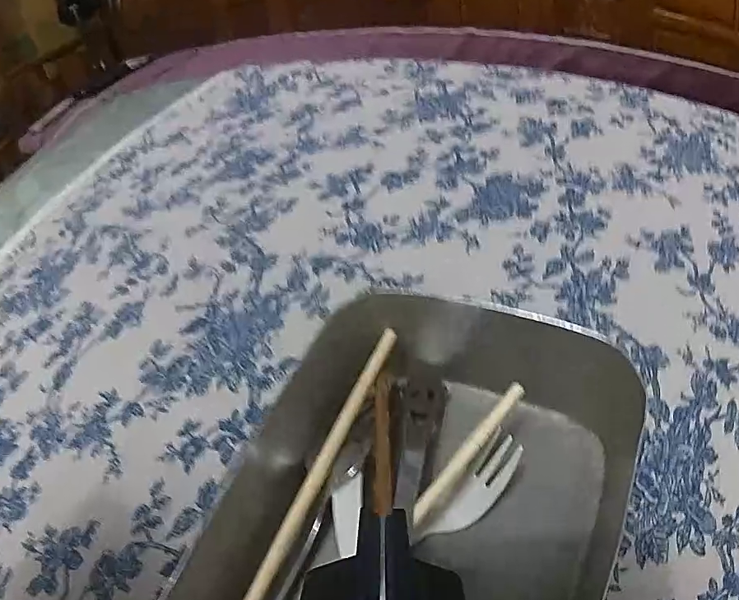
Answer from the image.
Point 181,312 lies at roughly 12 inches from the camera.
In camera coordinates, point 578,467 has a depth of 7 inches.
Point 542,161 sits 14 inches from the camera.
